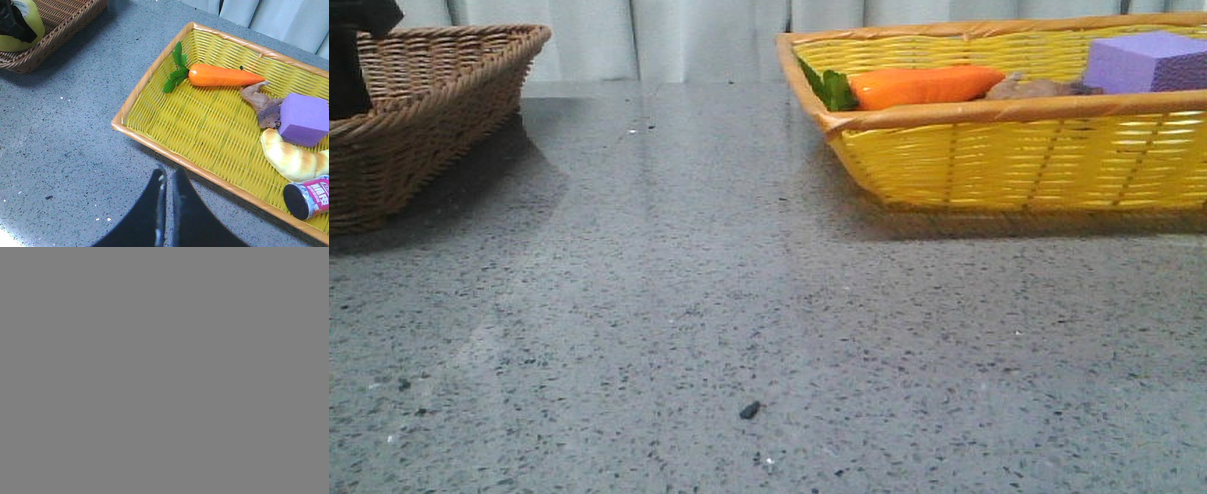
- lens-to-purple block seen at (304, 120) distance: 38 cm
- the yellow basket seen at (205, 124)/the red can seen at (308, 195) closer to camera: the red can
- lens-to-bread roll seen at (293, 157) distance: 37 cm
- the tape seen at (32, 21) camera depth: 47 cm
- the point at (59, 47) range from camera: 52 cm
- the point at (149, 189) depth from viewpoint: 9 cm
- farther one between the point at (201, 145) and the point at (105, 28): the point at (105, 28)
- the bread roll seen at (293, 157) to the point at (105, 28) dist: 46 cm
